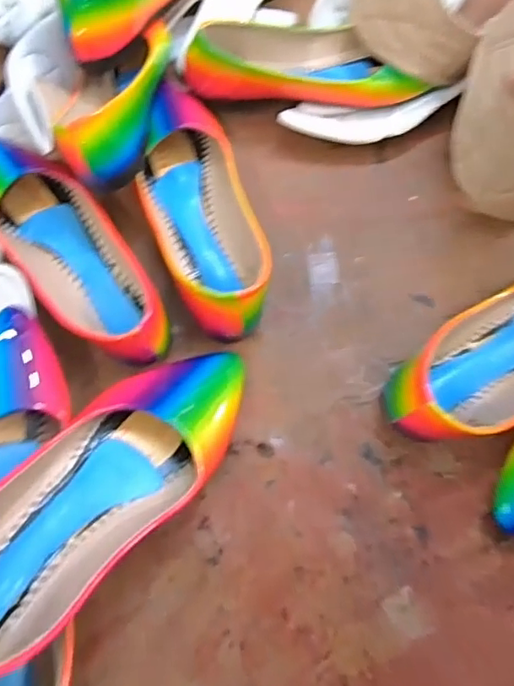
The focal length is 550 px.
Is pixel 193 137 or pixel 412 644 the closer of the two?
pixel 412 644

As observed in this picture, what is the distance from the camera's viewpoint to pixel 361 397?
43.9 centimetres

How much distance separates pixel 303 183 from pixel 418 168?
0.325ft

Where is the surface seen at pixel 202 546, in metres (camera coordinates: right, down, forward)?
(-0.041, 0.126, 0.415)

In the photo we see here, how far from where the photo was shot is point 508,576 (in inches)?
16.49

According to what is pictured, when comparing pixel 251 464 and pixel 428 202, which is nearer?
pixel 251 464

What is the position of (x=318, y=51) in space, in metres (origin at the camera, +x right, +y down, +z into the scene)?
(0.058, -0.279, 0.479)

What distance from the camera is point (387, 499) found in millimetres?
426

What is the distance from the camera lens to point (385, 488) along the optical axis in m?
0.427

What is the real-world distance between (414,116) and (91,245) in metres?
0.302

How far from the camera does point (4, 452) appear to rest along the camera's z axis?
0.399m

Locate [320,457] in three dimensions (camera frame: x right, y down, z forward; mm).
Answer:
(41, 71, 428)

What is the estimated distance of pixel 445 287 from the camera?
455 mm

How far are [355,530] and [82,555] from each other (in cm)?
18.0

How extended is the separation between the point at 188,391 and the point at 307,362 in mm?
96

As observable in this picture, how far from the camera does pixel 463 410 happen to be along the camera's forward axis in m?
0.428

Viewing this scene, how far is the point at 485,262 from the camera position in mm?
458

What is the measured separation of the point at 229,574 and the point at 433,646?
13.0cm

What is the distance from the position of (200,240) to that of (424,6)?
0.260m

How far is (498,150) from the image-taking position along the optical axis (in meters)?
0.421
